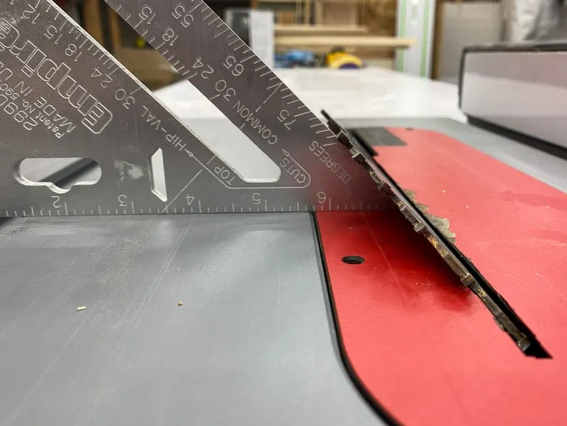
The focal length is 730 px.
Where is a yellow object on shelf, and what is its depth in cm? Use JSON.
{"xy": [343, 60], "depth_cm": 328.9}
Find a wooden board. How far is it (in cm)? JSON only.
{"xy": [344, 42], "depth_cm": 324.8}
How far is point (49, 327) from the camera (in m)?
1.36
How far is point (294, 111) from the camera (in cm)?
148.3
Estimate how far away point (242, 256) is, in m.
1.44
